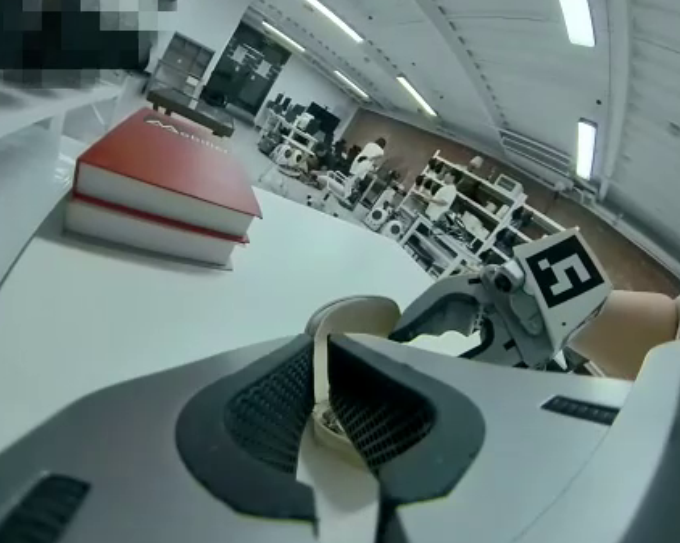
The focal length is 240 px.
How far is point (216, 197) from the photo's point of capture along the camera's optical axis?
0.208 metres

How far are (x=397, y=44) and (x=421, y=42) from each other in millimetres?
556

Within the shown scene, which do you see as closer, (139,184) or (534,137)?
(139,184)

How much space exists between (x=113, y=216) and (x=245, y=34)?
216.55 inches

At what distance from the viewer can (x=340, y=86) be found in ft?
12.971

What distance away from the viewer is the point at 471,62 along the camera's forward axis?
2.203 meters

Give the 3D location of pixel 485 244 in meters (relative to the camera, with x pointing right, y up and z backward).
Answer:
(2.344, 0.358, -3.643)

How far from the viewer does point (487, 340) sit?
21.0cm

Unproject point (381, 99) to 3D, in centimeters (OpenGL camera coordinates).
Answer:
(93.0, 348.0, -416.1)

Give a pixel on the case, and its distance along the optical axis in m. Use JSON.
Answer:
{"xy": [355, 321], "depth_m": 0.250}

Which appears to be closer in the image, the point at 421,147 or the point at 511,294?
the point at 511,294

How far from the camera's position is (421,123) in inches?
167.42

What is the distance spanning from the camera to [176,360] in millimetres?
154

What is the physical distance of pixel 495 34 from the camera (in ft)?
5.142

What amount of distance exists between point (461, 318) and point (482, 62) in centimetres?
363.9

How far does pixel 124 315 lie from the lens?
14.4 cm

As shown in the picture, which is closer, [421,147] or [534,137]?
[534,137]

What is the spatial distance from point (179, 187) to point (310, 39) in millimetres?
5446
